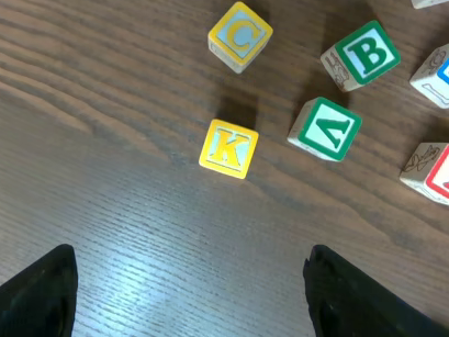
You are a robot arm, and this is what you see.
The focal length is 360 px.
- in this photo, which way does the yellow cube at pixel <231, 141> have to slide to end up at the red-faced cube at pixel <445, 172>: right or left?
a: right
b: left
- a
- i want the green-faced cube at pixel <362, 57> where the yellow cube at pixel <231, 141> is. how far left/right, up/down and forward/back in camera terms?
a: 79 mm to the right, 50 mm up, 5 mm forward
b: 79 mm to the right, 50 mm down, 5 mm forward
c: 79 mm to the left, 50 mm down, 5 mm forward
d: 79 mm to the left, 50 mm up, 5 mm forward
- c
- Is a finger opening of 14 mm wide enough for the yellow cube at pixel <231, 141>?
a: Yes
b: No
- b
- If the red-faced cube at pixel <445, 172> were slid to the green-faced cube at pixel <362, 57>, which way would it move in the image, down or up?
a: up
b: down
- a
